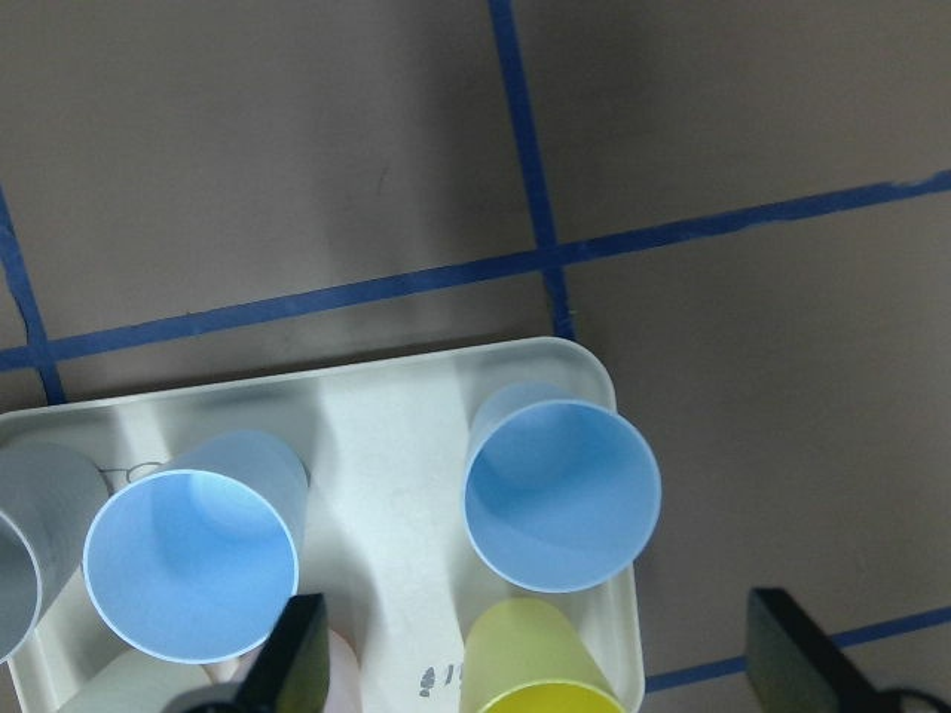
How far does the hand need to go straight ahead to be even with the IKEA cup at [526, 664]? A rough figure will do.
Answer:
0.13 meters
